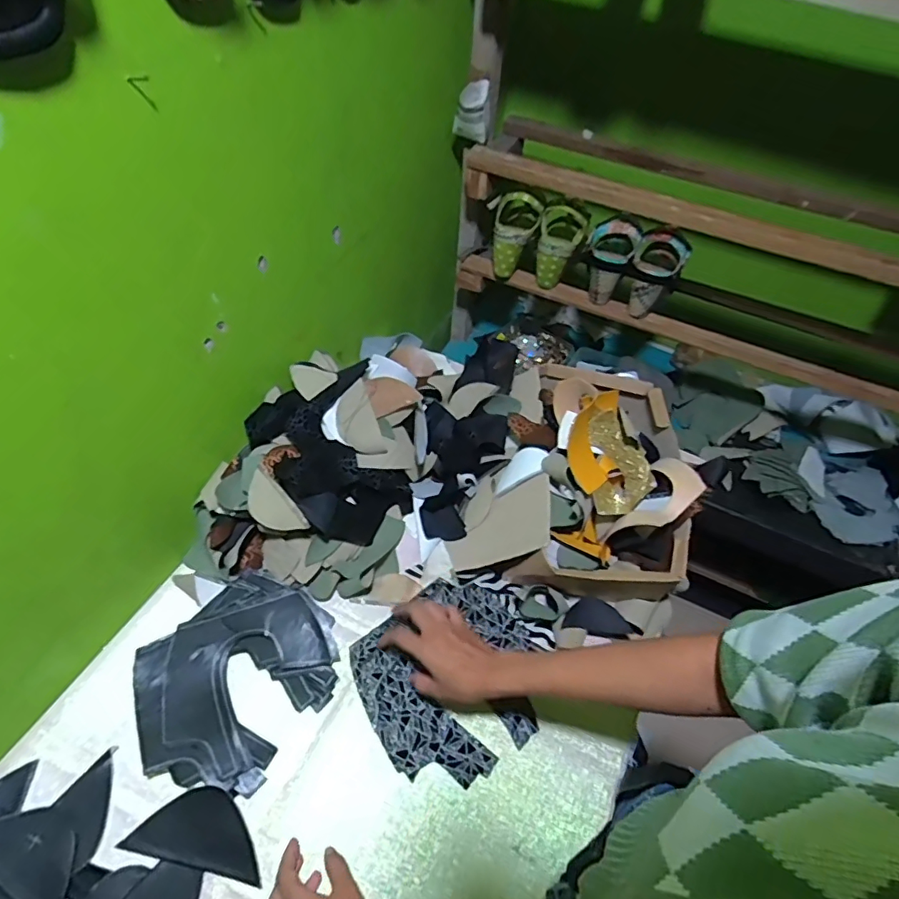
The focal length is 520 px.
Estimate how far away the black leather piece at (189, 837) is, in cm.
52.1
